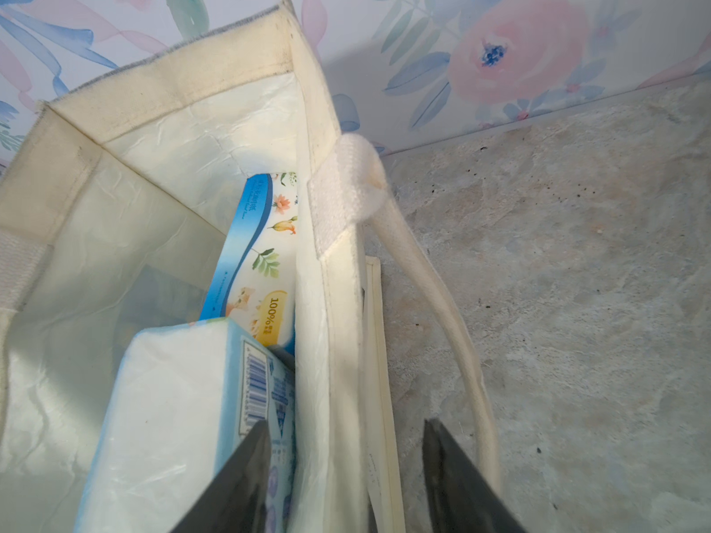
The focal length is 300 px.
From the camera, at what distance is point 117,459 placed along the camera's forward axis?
110mm

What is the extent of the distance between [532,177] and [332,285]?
0.36 metres

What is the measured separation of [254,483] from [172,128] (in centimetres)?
21.4

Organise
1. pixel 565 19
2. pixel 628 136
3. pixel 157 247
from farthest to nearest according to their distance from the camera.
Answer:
pixel 628 136
pixel 565 19
pixel 157 247

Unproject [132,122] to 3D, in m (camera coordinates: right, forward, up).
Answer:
(-0.147, 0.195, 0.088)

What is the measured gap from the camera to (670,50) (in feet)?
1.11

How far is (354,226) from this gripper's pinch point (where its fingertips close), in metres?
0.07

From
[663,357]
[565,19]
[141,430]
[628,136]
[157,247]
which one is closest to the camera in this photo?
[141,430]

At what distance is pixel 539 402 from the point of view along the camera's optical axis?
28.9cm

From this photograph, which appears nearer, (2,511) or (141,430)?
(141,430)

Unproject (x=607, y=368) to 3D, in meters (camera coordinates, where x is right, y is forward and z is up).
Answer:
(0.233, 0.277, -0.088)

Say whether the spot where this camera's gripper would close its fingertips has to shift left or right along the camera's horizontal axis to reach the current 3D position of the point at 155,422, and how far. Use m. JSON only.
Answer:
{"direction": "left", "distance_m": 0.078}

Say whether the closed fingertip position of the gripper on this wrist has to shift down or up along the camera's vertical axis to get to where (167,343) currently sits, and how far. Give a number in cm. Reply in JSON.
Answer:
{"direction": "up", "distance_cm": 1.9}

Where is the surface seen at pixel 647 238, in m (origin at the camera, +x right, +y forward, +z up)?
(0.293, 0.302, 0.026)

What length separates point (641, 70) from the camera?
14.13 inches

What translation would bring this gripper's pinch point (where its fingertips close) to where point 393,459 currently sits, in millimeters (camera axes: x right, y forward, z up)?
(40, 218, -138)

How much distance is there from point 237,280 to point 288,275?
0.04 meters

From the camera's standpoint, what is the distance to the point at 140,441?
113 mm

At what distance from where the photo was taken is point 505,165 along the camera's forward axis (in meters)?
0.39

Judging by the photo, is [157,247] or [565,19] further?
[565,19]

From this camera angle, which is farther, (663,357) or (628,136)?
(628,136)

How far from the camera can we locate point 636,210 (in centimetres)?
31.4

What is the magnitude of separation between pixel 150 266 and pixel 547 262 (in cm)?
38.2

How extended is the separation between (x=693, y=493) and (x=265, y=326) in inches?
13.46

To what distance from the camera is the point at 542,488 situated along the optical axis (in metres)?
0.27

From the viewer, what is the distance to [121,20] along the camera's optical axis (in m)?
0.36

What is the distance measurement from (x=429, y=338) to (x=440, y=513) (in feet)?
0.92
